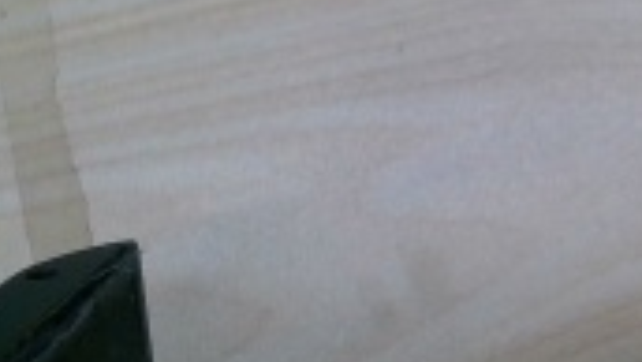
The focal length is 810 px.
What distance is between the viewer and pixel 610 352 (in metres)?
0.115

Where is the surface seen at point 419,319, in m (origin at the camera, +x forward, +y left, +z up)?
(0.120, -0.015, -0.021)

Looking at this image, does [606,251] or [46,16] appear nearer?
[606,251]

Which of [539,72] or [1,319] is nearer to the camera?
[1,319]

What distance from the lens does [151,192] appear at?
133 millimetres

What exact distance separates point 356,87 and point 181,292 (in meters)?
0.043

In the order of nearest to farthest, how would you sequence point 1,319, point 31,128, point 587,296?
point 1,319 → point 587,296 → point 31,128

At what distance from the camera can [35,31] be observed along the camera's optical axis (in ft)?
0.477

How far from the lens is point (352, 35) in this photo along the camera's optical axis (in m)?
0.138

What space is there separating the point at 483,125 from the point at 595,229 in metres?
0.025

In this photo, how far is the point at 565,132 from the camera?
5.02 inches

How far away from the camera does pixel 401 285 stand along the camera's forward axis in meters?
0.123

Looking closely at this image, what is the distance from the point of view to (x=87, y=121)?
139mm

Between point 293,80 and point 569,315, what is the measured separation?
0.192ft

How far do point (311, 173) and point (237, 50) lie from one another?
25mm

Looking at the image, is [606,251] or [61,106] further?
[61,106]

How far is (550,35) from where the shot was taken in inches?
5.27

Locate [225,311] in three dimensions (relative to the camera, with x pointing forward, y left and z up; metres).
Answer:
(0.125, 0.014, -0.020)

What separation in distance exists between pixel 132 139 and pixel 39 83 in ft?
0.062

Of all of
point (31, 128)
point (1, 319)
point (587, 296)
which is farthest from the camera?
point (31, 128)

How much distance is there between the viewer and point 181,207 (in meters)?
0.131

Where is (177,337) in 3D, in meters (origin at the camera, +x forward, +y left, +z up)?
(0.124, 0.021, -0.023)
